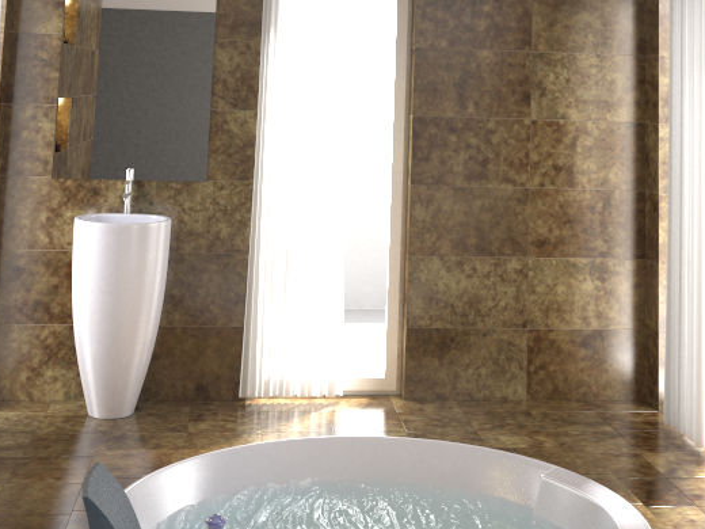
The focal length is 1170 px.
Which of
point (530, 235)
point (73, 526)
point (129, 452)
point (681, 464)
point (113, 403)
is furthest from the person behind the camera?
point (530, 235)

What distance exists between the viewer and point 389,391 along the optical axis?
6514 mm

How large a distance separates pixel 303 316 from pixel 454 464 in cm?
155

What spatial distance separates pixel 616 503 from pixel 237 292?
8.18 ft

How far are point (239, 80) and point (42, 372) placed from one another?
5.55ft

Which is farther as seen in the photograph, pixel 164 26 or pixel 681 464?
pixel 164 26

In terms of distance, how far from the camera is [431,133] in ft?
20.4

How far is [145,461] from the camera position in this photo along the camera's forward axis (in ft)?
16.2

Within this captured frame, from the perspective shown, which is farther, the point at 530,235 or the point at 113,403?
the point at 530,235

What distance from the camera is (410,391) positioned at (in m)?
6.40

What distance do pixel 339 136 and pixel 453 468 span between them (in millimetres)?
1904

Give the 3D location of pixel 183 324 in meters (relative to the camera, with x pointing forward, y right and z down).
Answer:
(6.24, -0.84, 0.28)

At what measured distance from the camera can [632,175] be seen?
6.35 m

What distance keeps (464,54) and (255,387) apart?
1963mm

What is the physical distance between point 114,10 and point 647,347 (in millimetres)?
3279

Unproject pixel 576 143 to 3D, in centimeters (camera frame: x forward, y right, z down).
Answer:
(630, 119, -62)

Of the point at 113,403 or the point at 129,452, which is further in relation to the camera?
the point at 113,403

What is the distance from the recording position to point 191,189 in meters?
6.14

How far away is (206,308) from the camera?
624 centimetres

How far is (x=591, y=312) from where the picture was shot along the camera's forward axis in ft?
21.1

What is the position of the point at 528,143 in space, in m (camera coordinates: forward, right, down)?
(6.27, 0.93, -0.62)

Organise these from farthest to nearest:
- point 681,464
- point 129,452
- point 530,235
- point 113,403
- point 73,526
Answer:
point 530,235
point 113,403
point 681,464
point 129,452
point 73,526

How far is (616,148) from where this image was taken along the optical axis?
6326mm
